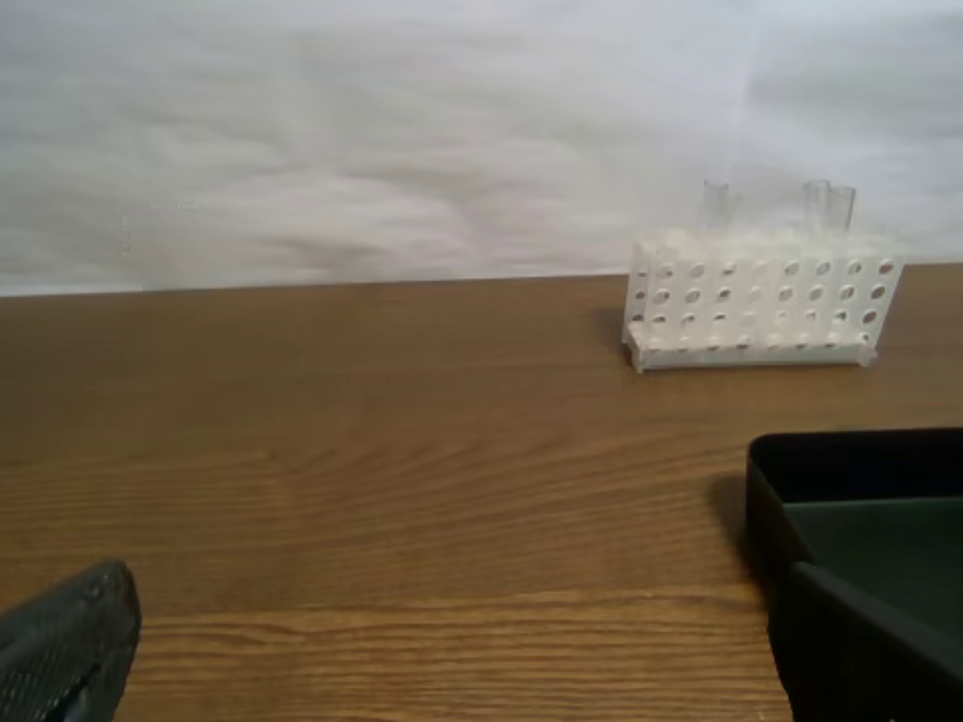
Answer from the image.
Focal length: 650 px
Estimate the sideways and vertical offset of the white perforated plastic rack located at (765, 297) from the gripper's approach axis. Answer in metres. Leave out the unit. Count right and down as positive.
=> (+0.20, +0.09)
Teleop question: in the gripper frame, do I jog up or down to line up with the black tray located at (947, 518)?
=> down
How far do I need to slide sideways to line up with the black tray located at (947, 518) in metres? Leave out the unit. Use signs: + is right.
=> +0.25
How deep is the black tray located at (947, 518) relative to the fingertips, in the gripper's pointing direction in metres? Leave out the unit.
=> 0.21
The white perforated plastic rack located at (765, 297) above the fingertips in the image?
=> yes
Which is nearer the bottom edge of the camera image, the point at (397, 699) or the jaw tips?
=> the point at (397, 699)
